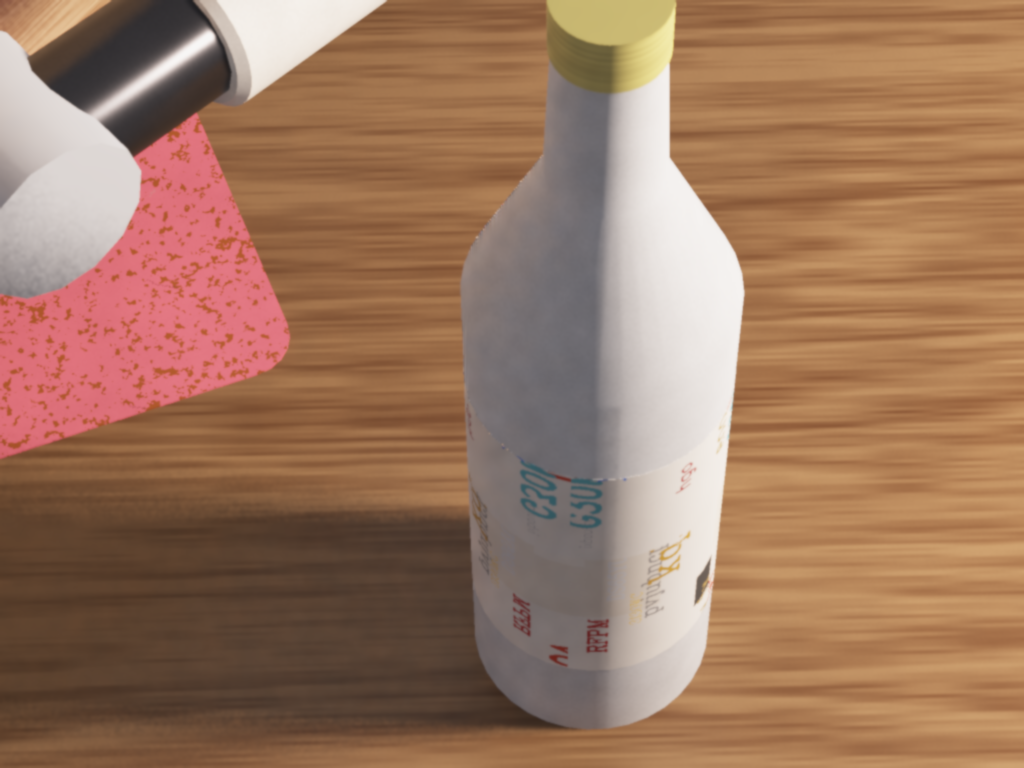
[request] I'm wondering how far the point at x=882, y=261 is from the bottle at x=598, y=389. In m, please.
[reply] Roughly 0.286 meters.
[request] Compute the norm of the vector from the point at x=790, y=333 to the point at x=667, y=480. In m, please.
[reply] About 0.213 meters.
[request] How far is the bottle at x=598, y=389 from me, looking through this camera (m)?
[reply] Roughly 0.686 meters.
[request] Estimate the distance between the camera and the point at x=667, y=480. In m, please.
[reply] It's 0.728 meters away.
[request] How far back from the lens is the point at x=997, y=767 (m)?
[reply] The depth is 0.834 meters.
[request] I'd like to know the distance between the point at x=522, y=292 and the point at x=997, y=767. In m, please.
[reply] They're about 0.259 meters apart.
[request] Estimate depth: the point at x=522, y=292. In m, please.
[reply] 0.681 meters from the camera.
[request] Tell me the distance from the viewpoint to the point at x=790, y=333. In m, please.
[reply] It's roughly 0.928 meters from the lens.
